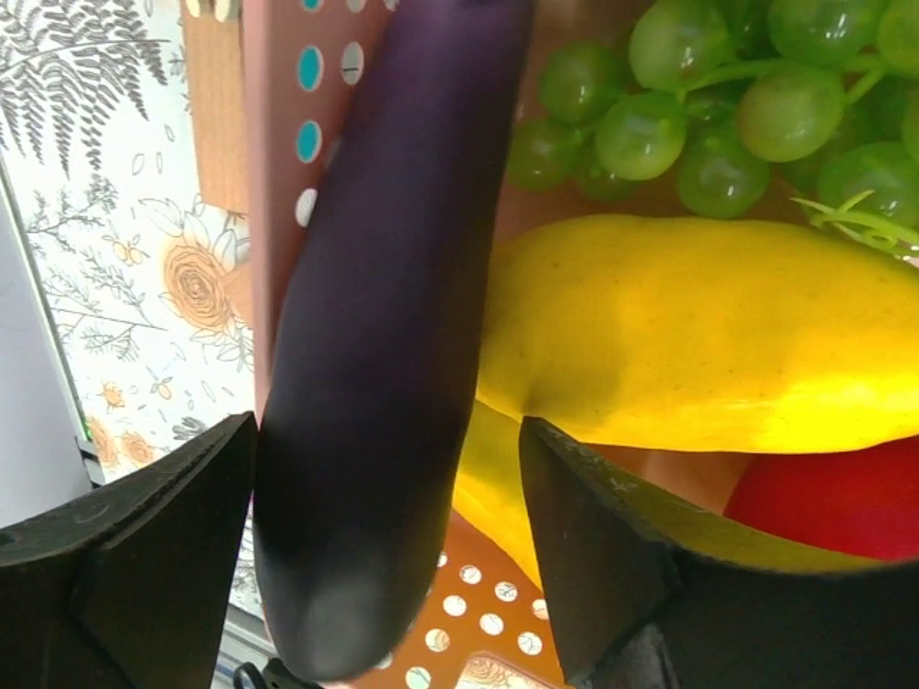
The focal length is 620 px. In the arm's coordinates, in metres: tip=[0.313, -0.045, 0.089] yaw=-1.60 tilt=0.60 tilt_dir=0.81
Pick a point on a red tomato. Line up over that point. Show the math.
Red tomato: pixel (898, 499)
Where the gripper would land: (386, 429)
Offset right in the picture ~ 0.105 m
Offset up in the picture ~ 0.003 m
Picture right, in the arm's axes = (cos(yaw), sin(yaw)) = (cos(-1.60), sin(-1.60)) = (-0.029, -1.000)
Picture up, in the arm's axes = (-sin(yaw), cos(yaw)) = (1.000, -0.029)
Move = offset right * picture right + offset up * picture up = 0.105 * (-0.029, -1.000) + 0.003 * (1.000, -0.029) = (0.000, -0.105) m
Goal = tip + move = (0.313, -0.045) + (0.000, -0.105) = (0.313, -0.150) m
Distance to move = sqrt(0.000**2 + (-0.105)**2) = 0.105 m
Lined up before moving (within 0.02 m)? 0.105 >= 0.02, so no
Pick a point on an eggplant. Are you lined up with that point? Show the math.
Eggplant: pixel (373, 374)
Where the gripper would land: (386, 429)
Offset right in the picture ~ 0.006 m (as if seen from straight overhead; perspective puts the point's pixel left of the landing spot)
Offset up in the picture ~ 0.025 m
Picture right, in the arm's axes = (cos(yaw), sin(yaw)) = (cos(-1.60), sin(-1.60)) = (-0.029, -1.000)
Picture up, in the arm's axes = (-sin(yaw), cos(yaw)) = (1.000, -0.029)
Move = offset right * picture right + offset up * picture up = 0.006 * (-0.029, -1.000) + 0.025 * (1.000, -0.029) = (0.025, -0.007) m
Goal = tip + move = (0.313, -0.045) + (0.025, -0.007) = (0.338, -0.052) m
Distance to move = sqrt(0.025**2 + (-0.007)**2) = 0.026 m
Lined up (within 0.02 m)? 0.026 >= 0.02, so no
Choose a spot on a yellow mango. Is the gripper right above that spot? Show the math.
Yellow mango: pixel (691, 334)
Where the gripper would land: (386, 429)
Offset right in the picture ~ 0.060 m
Offset up in the picture ~ 0.032 m
Picture right, in the arm's axes = (cos(yaw), sin(yaw)) = (cos(-1.60), sin(-1.60)) = (-0.029, -1.000)
Picture up, in the arm's axes = (-sin(yaw), cos(yaw)) = (1.000, -0.029)
Move = offset right * picture right + offset up * picture up = 0.060 * (-0.029, -1.000) + 0.032 * (1.000, -0.029) = (0.030, -0.061) m
Goal = tip + move = (0.313, -0.045) + (0.030, -0.061) = (0.343, -0.106) m
Distance to move = sqrt(0.030**2 + (-0.061)**2) = 0.068 m
Lined up (within 0.02 m)? 0.068 >= 0.02, so no
